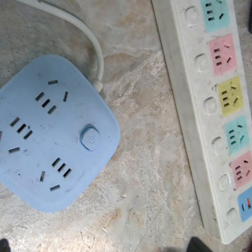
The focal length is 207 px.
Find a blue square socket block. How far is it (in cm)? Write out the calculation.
Pixel: (43, 134)
Edge pixels: (1, 183), (92, 85)
Apparent span = √((92 − 1)² + (183 − 85)²) = 134 px
Actual span ≈ 9.7 cm
Distance = focal length × actual span ÷ apparent span = 207 × 9.7 ÷ 134 = 15.0 cm
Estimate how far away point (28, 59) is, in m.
0.178
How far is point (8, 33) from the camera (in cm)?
17.1
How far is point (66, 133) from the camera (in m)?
0.164
